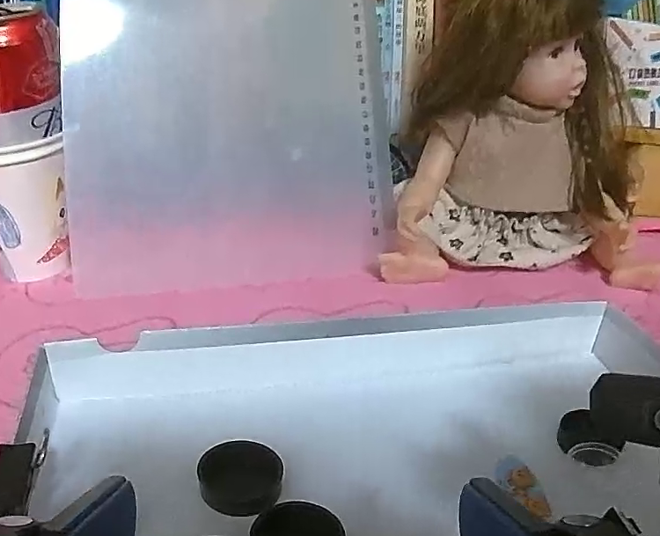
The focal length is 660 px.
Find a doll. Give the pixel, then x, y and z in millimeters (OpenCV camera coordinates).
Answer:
(517,144), at (136, -90, 458)

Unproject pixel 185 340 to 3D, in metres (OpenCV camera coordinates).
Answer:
(-0.069, 0.034, 0.306)

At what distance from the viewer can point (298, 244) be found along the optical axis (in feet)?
1.47

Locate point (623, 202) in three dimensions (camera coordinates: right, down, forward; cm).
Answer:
(23.2, -5.5, 48.3)

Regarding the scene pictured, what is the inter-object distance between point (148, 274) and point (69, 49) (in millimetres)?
162

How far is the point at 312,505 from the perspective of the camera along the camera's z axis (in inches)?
9.23

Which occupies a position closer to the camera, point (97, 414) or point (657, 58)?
point (97, 414)

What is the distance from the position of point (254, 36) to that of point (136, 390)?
0.874 feet

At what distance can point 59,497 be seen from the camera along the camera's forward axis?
0.24 metres

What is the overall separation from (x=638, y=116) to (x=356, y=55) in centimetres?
27.7

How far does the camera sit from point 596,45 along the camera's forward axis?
1.465 ft

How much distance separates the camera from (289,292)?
1.398 feet

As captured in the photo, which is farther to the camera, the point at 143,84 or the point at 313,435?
the point at 143,84

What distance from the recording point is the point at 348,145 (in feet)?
1.52

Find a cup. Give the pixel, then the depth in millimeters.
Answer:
(23, 211), 401 millimeters

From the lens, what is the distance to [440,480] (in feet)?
0.87

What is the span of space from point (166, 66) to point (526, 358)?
0.30 meters

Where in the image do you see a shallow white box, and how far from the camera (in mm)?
(359, 338), 323 mm

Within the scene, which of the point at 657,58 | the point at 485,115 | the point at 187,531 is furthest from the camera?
the point at 657,58

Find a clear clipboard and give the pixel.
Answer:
[218, 65]

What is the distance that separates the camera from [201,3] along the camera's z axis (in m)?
0.43
